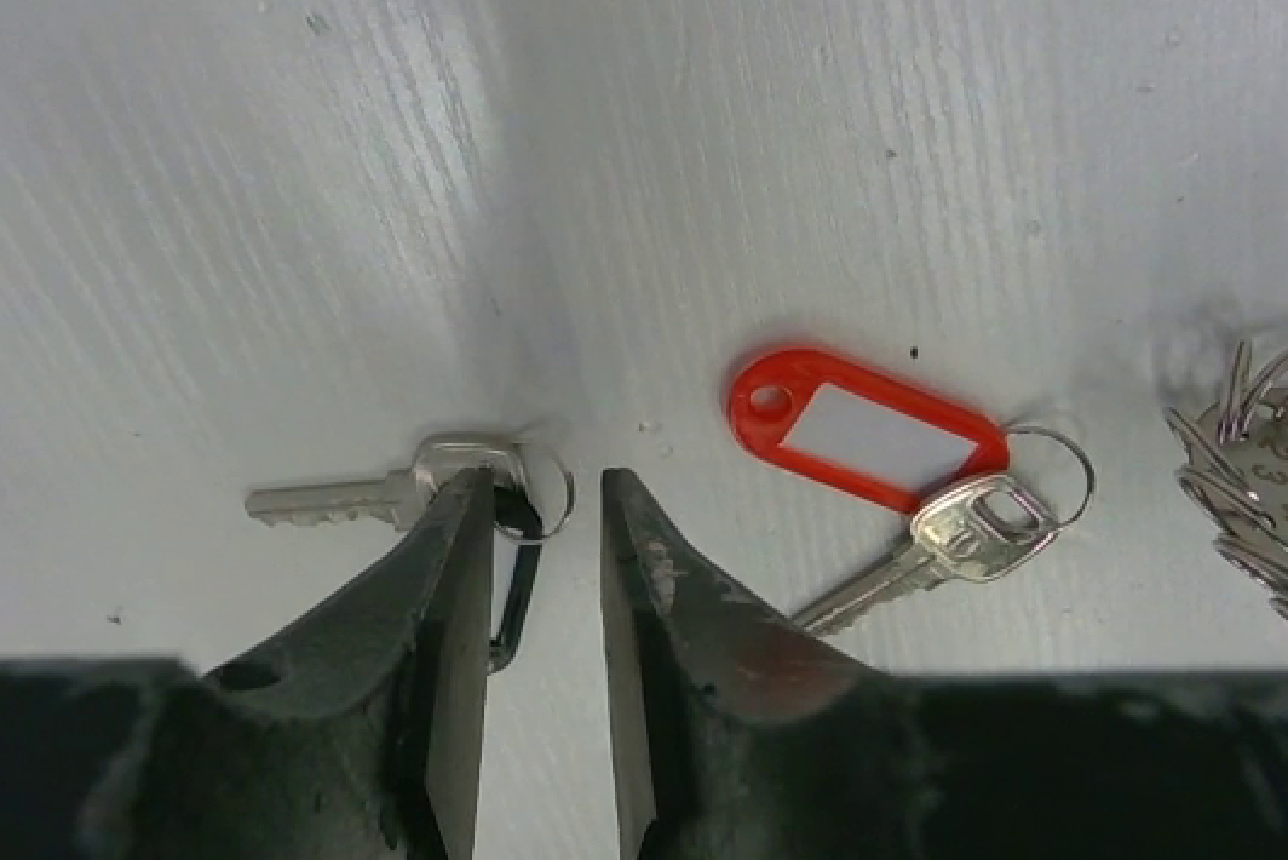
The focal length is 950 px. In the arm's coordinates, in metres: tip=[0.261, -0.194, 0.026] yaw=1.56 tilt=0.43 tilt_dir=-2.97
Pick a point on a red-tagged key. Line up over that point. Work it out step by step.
Red-tagged key: at (819, 415)
Going straight down, the gripper lands at: (549, 440)
Gap right in the image ≈ 0.045 m
Gap up in the image ≈ 0.007 m
Image right, in the arm's axes = (cos(yaw), sin(yaw)) = (cos(1.56), sin(1.56)) = (0.011, 1.000)
Image up, in the arm's axes = (-sin(yaw), cos(yaw)) = (-1.000, 0.011)
Move = gap right × image right + gap up × image up = 0.045 × (0.011, 1.000) + 0.007 × (-1.000, 0.011) = (-0.007, 0.045) m
Goal = tip + move = (0.261, -0.194) + (-0.007, 0.045) = (0.254, -0.149) m
Length of the move = √((-0.007)² + 0.045²) = 0.046 m
Lined up before moving (within 0.02 m)? 0.046 ≥ 0.02, so no
